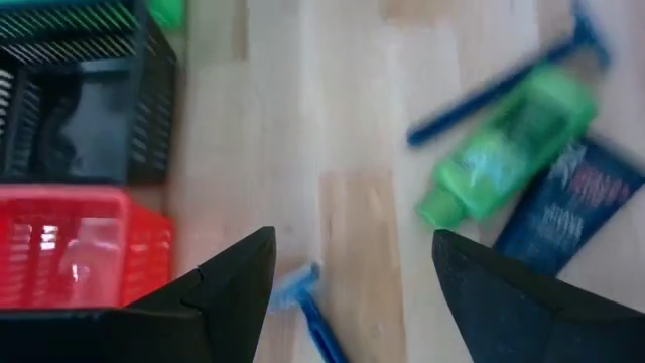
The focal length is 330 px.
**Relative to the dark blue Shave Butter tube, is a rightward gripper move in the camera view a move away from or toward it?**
toward

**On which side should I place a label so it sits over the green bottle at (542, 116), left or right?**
right

